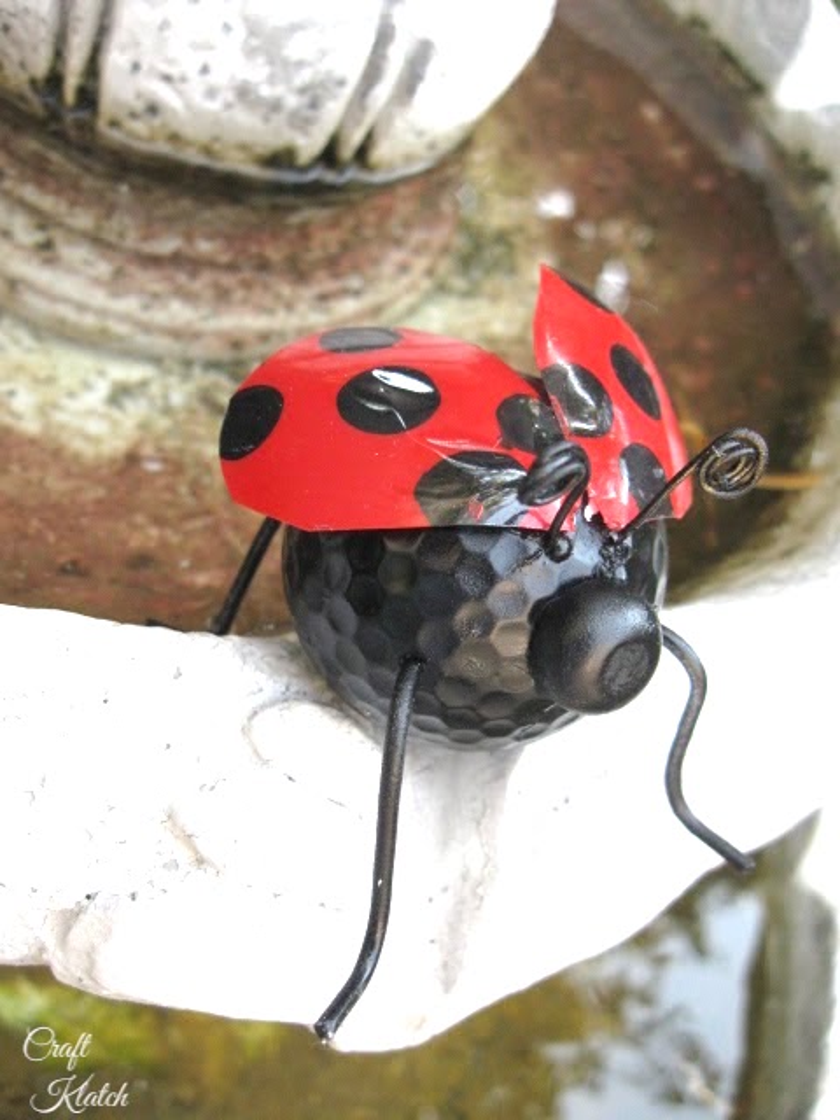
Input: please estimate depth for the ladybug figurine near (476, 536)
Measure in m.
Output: ~0.236 m
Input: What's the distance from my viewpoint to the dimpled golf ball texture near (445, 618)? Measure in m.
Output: ~0.240 m
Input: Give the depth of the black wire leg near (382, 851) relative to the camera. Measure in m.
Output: ~0.241 m
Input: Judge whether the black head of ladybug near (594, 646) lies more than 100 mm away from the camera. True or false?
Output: true
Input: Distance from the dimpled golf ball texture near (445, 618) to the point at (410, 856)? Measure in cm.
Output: ~3.9 cm
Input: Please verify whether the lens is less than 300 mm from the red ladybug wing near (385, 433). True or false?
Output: true
